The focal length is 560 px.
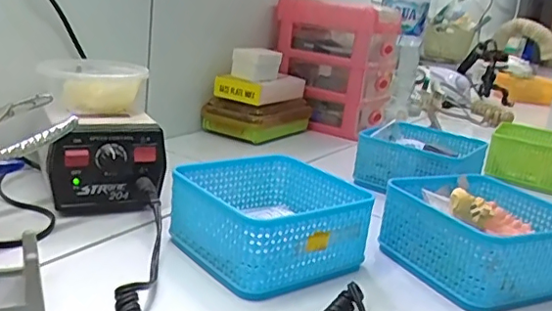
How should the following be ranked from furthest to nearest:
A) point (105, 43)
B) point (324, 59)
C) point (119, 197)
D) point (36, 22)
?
point (324, 59) → point (105, 43) → point (36, 22) → point (119, 197)

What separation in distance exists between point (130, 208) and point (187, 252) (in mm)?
96

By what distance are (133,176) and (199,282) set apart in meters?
0.141

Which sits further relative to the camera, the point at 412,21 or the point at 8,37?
the point at 412,21

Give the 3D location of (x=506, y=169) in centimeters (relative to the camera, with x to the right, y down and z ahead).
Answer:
(31.0, 1.9, 75.9)

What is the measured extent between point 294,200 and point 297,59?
1.562 ft

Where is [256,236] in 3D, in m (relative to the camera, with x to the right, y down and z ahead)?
(-0.013, 0.056, 0.391)

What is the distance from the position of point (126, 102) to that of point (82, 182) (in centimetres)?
9.5

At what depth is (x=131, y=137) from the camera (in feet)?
1.686

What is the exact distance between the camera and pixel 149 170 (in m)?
0.527

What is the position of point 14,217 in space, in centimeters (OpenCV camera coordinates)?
(-23.0, 5.4, 49.4)

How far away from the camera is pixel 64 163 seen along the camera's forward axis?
1.607 ft

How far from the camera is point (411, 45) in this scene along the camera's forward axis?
100.2 centimetres

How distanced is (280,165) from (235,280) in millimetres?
159

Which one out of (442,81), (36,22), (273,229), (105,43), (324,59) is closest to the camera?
(273,229)

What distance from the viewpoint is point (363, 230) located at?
1.507 ft

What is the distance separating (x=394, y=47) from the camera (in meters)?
0.963

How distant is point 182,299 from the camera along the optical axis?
39.9 cm

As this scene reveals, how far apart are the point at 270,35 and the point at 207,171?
0.511m

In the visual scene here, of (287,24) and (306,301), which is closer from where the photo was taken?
(306,301)

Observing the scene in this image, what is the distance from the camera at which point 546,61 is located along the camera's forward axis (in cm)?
235.8

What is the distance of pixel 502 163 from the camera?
2.482 feet
